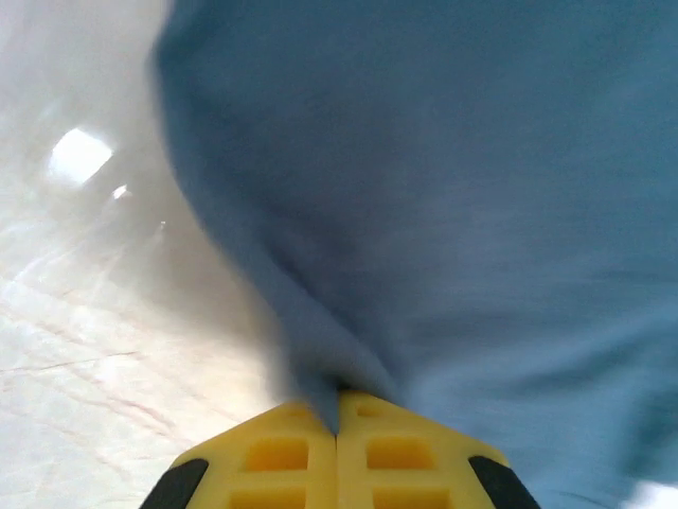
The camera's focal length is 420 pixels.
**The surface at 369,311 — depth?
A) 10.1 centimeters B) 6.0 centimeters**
A

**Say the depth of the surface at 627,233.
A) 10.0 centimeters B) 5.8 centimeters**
A

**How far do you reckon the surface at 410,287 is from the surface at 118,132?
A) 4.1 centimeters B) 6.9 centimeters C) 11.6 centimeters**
B

